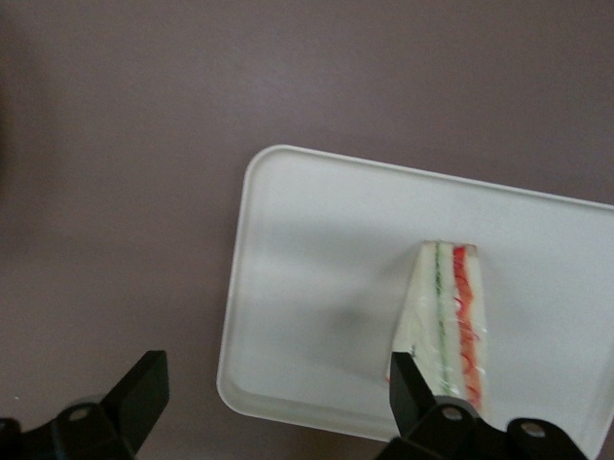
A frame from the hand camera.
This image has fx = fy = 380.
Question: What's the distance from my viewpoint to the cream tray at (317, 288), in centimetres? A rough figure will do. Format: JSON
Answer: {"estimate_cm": 35}

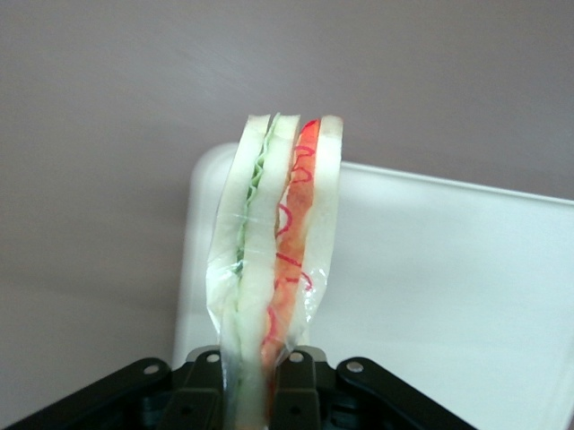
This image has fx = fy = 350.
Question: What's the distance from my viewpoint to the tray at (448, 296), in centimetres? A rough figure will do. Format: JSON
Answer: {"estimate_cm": 31}

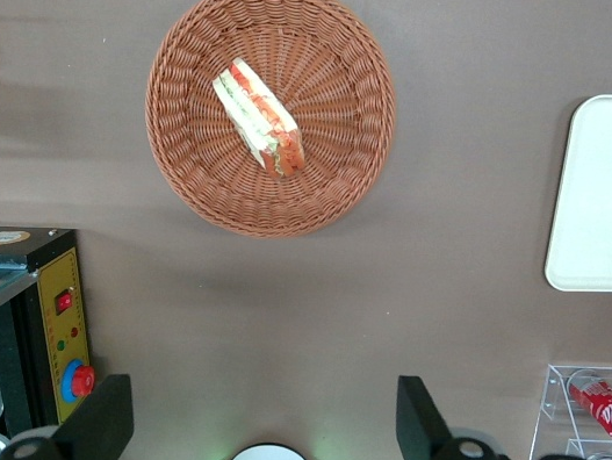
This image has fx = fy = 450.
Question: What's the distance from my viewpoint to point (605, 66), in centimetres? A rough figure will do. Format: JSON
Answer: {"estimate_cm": 56}

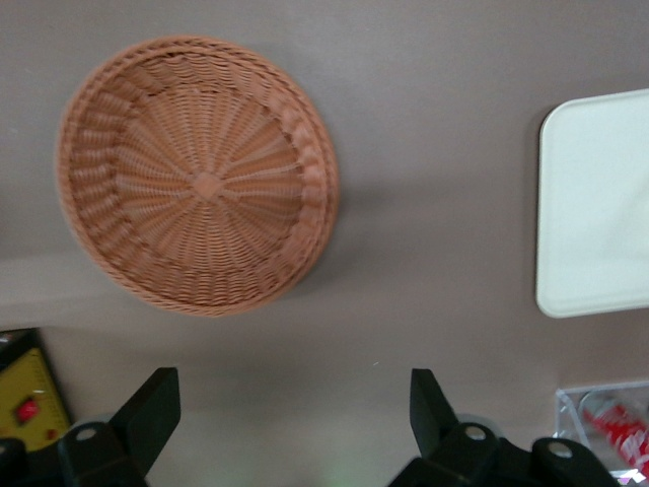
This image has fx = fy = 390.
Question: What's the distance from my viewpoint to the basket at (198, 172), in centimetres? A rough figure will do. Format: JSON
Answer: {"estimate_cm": 45}

